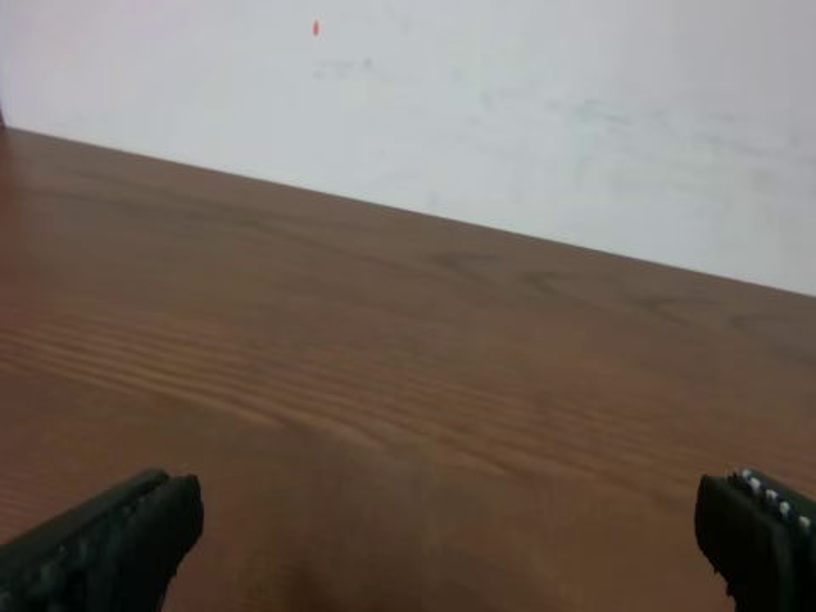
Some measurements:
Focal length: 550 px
If the gripper moves 0.1 m in the direction it points, is it still short of the wooden side board at (451, 396), or not?
=> Yep.
